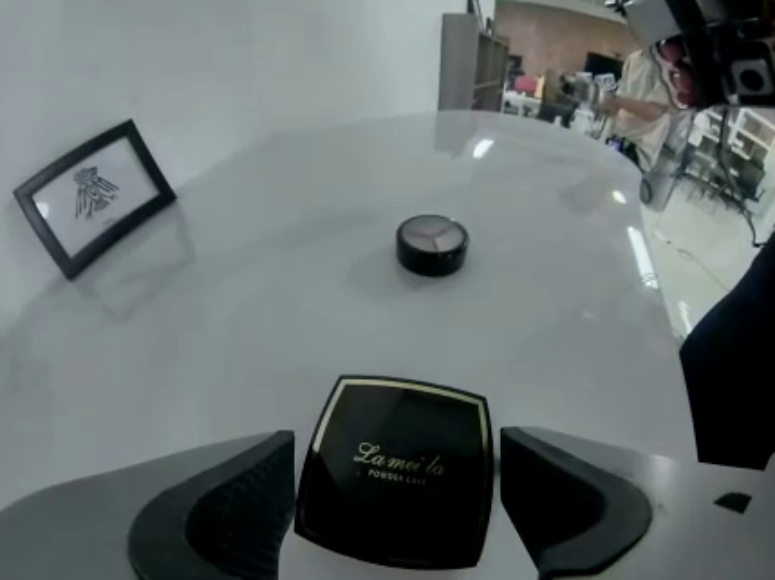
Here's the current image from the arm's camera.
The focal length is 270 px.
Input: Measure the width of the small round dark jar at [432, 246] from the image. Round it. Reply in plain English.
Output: The small round dark jar at [432, 246] has a width of 2 inches.
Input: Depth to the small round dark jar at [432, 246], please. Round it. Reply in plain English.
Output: In camera coordinates, the small round dark jar at [432, 246] has a depth of 7 inches.
